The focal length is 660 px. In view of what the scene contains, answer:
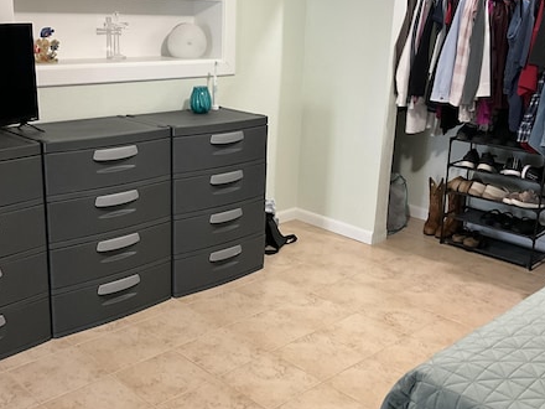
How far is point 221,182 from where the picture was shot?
3.29 metres

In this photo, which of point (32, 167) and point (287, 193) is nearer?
point (32, 167)

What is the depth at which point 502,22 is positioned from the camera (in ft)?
11.5

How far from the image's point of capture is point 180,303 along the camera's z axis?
10.6 feet

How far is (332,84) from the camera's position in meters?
4.14

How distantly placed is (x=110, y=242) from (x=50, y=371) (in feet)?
1.97

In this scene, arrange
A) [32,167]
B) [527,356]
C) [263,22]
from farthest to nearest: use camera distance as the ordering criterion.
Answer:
[263,22]
[32,167]
[527,356]

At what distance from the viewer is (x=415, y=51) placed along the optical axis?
12.4ft

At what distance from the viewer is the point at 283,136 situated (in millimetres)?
4296

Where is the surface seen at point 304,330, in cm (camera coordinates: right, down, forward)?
(14, 57, 302)

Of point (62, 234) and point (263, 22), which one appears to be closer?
point (62, 234)

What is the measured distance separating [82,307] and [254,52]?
1871mm

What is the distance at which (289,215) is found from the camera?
448 centimetres

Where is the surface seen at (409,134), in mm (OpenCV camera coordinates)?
(944, -485, 4564)

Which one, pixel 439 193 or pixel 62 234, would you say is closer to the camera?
pixel 62 234

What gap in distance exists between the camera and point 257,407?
8.00 ft

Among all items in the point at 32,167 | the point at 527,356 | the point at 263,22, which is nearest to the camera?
the point at 527,356

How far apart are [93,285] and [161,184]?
550 millimetres

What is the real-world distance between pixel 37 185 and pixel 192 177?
2.56 ft

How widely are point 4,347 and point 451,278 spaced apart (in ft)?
7.56

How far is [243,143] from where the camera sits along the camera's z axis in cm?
335

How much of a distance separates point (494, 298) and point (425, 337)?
0.64m

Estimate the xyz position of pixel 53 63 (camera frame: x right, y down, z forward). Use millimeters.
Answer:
(-1059, -681, 3141)
